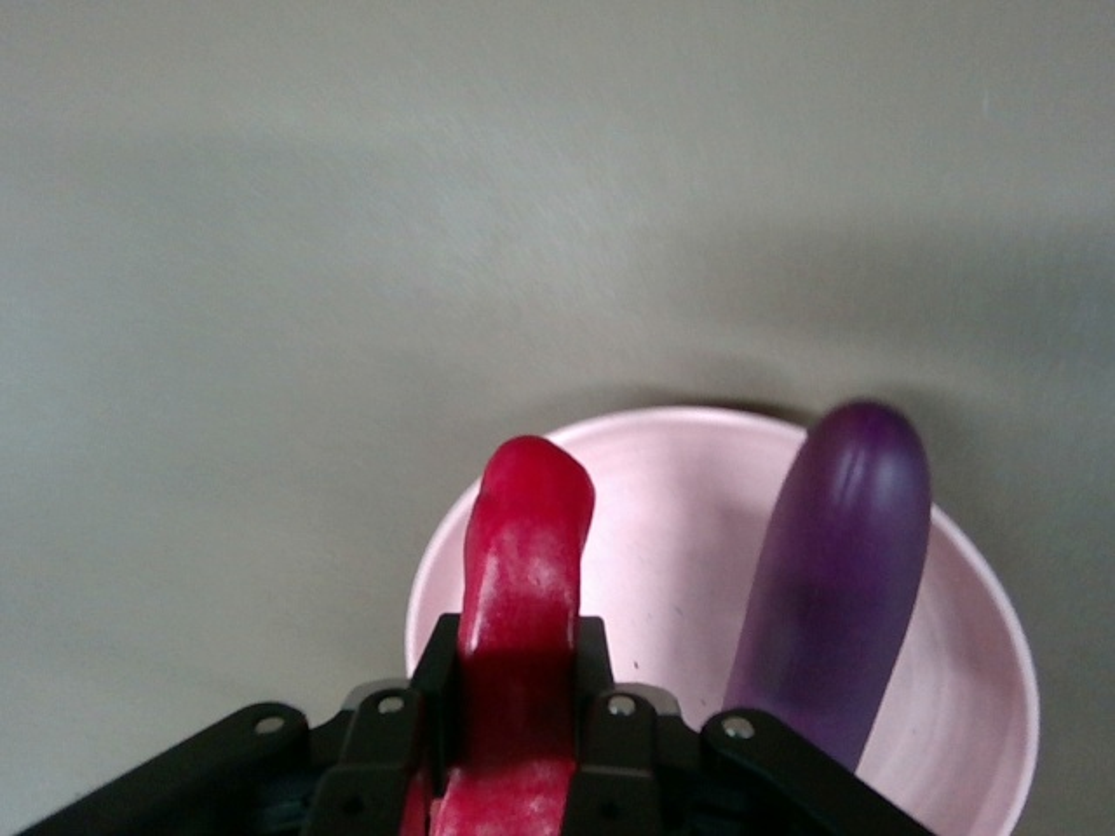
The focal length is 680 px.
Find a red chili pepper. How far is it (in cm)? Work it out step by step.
Position in the image: (523, 539)
Edges: (459, 633), (573, 645)
Size in the image = √((573 − 459)² + (645 − 633)²) = 115 px
True size ≈ 2.3 cm
Depth = focal length × true size / size in the image = 680 × 2.3 / 115 = 13.6 cm
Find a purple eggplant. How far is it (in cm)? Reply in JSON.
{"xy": [837, 575], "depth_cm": 16.5}
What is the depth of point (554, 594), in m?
0.135
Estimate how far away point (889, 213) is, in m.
0.196
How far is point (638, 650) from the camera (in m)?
0.242
